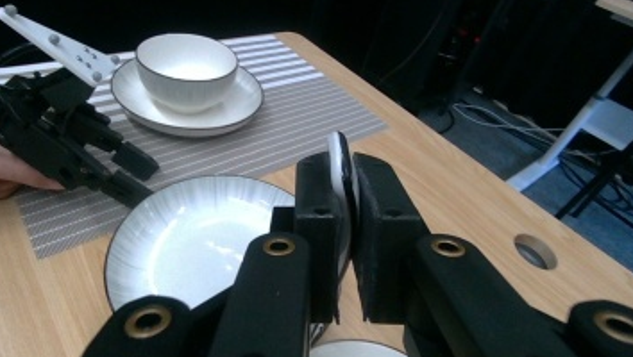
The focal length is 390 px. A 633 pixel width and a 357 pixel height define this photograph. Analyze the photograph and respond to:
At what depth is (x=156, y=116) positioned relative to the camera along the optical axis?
0.451 m

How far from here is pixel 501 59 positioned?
2092 millimetres

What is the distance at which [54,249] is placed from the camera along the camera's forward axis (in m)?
0.311

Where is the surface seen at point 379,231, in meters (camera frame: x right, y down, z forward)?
(0.012, 0.010, 0.076)

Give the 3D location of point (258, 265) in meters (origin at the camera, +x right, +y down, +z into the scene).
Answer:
(-0.010, 0.014, 0.065)

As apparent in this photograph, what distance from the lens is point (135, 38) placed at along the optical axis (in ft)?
4.437

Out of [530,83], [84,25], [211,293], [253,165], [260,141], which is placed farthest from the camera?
[530,83]

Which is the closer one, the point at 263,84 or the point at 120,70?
the point at 120,70

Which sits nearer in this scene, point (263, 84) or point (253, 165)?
point (253, 165)

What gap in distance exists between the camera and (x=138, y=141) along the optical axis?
423mm

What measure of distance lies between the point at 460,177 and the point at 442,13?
43.41 inches

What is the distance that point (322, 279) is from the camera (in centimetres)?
7.8

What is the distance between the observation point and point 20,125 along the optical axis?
0.270 metres

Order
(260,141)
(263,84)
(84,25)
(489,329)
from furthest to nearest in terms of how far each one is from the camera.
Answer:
1. (84,25)
2. (263,84)
3. (260,141)
4. (489,329)

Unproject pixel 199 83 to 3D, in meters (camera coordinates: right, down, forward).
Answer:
(-0.125, -0.102, 0.408)

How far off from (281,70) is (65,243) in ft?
1.346

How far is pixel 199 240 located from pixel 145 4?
4.098 feet

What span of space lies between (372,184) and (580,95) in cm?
218.4

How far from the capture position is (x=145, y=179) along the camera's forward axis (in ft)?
1.251

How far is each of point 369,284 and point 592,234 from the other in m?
1.805

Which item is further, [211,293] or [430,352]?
[211,293]

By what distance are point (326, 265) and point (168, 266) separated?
10.61 inches

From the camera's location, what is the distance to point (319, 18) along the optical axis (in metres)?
1.578
